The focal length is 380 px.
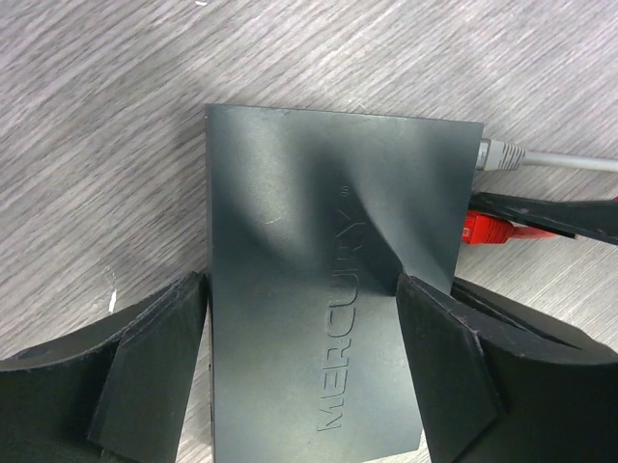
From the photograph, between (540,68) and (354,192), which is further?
(540,68)

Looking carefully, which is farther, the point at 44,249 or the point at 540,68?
the point at 540,68

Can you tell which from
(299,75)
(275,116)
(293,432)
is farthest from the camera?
(293,432)

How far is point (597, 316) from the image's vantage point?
240 mm

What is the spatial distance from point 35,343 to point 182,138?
0.315 feet

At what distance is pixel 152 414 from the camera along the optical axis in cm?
9.5

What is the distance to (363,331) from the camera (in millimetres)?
154

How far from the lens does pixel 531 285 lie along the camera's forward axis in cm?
21.2

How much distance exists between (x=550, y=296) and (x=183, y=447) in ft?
0.706

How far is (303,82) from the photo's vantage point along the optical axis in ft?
0.458

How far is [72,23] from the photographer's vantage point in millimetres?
114

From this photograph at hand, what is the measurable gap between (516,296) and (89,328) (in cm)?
20.8

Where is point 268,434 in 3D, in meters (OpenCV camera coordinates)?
(-0.017, 0.084, 0.157)

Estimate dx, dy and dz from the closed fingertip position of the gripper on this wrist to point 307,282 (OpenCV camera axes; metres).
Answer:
(0.002, 0.000, -0.010)

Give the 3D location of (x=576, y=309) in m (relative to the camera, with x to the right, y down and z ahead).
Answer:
(0.165, 0.047, 0.231)

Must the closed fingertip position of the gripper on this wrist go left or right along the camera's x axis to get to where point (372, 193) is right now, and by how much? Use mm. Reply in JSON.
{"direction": "right", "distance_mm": 26}

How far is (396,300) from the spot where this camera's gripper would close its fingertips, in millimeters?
38

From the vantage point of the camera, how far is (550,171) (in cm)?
18.9

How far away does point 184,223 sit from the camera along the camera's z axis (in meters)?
0.144

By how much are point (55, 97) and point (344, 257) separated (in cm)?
10.9

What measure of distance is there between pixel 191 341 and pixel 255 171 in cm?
6.1

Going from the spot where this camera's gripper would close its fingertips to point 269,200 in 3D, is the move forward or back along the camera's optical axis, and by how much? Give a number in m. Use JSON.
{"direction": "back", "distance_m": 0.024}

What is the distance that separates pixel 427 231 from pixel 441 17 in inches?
3.29

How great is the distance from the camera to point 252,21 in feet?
0.420

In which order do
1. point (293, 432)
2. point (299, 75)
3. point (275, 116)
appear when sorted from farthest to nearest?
1. point (293, 432)
2. point (299, 75)
3. point (275, 116)

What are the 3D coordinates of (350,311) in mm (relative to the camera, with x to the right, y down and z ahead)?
(16, 30, 149)

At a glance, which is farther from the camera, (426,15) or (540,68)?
(540,68)
